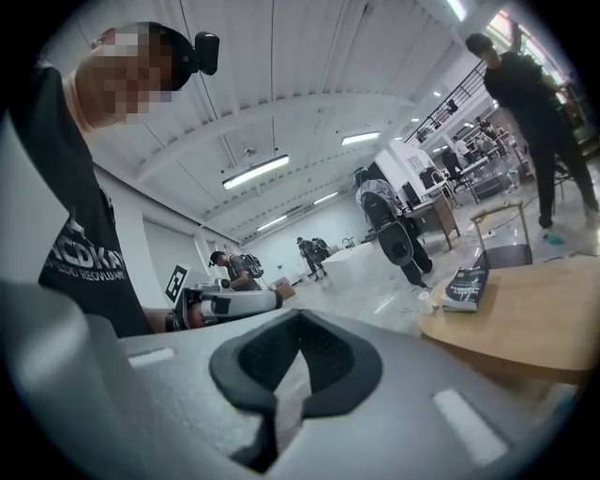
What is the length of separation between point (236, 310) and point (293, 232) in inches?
203.30

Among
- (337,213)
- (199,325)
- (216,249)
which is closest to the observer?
(199,325)

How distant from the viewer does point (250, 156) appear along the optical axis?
1712 mm

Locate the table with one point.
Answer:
[534,314]

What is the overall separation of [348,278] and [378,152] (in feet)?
13.830

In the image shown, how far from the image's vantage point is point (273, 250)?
17.285ft

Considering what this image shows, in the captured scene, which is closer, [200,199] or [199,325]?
[199,325]

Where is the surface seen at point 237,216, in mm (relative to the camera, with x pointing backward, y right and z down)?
(-3901, -1851, -657)

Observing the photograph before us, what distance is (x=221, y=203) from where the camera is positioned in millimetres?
2974

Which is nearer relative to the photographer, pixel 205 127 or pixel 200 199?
pixel 205 127

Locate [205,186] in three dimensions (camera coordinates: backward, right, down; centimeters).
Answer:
(-219.2, -172.4, -95.1)

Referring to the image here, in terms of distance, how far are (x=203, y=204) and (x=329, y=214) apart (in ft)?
14.074

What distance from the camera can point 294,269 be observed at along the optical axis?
208.40 inches

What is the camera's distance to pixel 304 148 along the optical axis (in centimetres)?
266.6

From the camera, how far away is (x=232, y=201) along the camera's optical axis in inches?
121.42

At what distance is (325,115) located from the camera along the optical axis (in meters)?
2.015

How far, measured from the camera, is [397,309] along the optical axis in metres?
1.264

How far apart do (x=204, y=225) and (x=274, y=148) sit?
92.23 inches
